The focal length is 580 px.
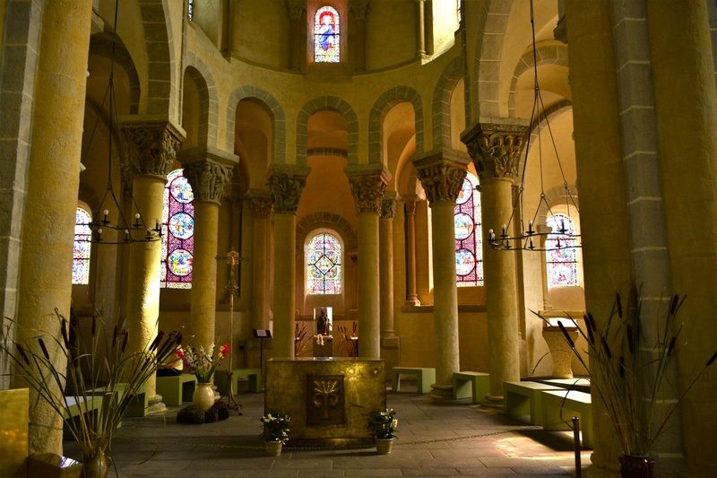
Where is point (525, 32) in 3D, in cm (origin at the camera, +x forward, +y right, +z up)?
(990, 286, 352)

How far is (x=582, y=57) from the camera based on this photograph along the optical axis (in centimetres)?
467

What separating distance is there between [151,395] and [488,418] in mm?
5232

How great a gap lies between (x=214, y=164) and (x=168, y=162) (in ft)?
6.00

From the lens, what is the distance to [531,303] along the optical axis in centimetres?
1430

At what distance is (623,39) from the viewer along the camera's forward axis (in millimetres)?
4422

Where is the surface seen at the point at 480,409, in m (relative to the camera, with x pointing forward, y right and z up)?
(9.59, 2.03, -2.82)

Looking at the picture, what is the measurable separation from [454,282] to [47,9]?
8.46m

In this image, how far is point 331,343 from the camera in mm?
15047

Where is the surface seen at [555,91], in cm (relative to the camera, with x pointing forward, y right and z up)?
(1361, 462, 347)

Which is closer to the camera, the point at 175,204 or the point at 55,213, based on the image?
the point at 55,213

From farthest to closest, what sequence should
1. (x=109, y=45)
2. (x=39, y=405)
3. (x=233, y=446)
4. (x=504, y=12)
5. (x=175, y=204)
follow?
(x=175, y=204) > (x=109, y=45) > (x=504, y=12) > (x=233, y=446) > (x=39, y=405)

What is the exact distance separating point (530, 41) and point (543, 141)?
5.44 metres

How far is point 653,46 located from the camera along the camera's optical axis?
4.35m

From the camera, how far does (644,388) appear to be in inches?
159

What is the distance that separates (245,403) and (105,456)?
733 cm

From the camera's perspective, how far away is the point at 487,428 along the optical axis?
782 centimetres

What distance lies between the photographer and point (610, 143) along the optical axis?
14.5ft

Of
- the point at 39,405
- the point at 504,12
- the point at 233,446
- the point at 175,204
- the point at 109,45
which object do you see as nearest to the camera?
the point at 39,405

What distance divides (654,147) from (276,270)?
8988 mm

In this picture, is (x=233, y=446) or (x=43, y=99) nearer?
(x=43, y=99)

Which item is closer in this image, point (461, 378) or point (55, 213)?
point (55, 213)

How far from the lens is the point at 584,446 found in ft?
20.8
